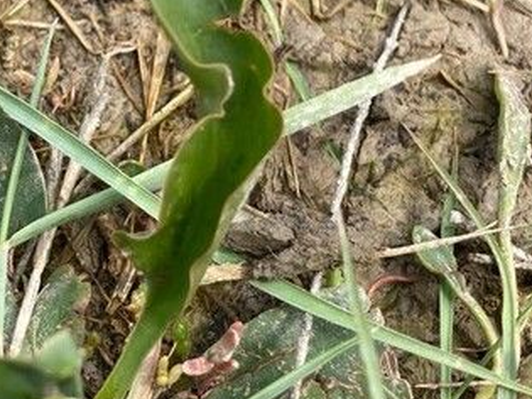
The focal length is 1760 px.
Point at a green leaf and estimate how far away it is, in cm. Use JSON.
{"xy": [222, 129], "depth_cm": 37.8}
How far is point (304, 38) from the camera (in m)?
0.480
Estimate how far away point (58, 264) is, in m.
0.446
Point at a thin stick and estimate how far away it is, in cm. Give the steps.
Pixel: (61, 202)
Endpoints: (10, 354), (108, 56)
Size in the image = sqrt((108 - 10)^2 + (354 - 56)^2) = 314 px
Actual size: about 8.0 cm
Depth = focal length * actual size / size in the image = 1760 * 8.0 / 314 = 44.8 cm
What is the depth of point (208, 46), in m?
0.387
